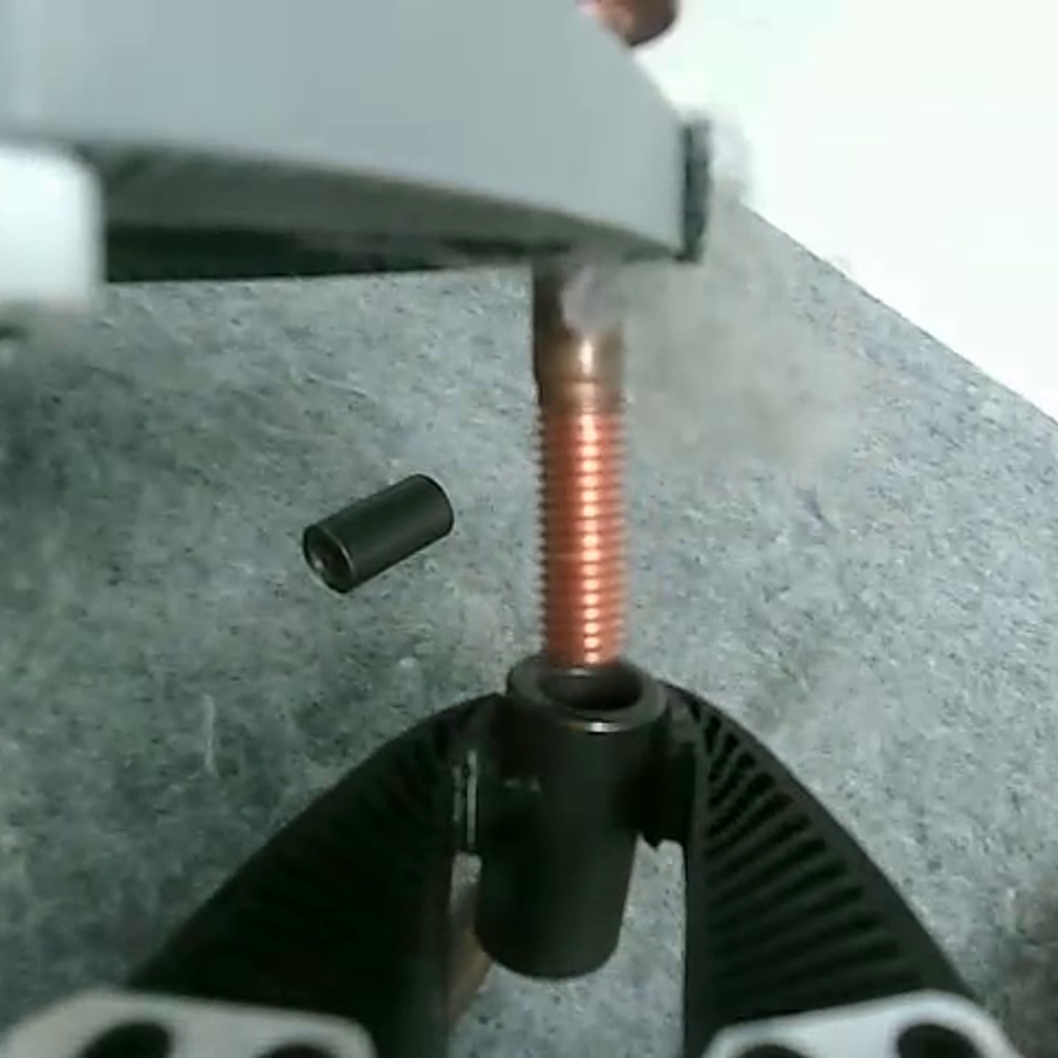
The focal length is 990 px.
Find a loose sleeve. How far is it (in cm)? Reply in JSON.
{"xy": [378, 532], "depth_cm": 23.6}
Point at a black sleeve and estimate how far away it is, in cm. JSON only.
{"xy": [563, 827], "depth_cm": 11.5}
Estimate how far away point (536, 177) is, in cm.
6.8
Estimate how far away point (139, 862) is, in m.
0.180
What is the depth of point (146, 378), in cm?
25.9
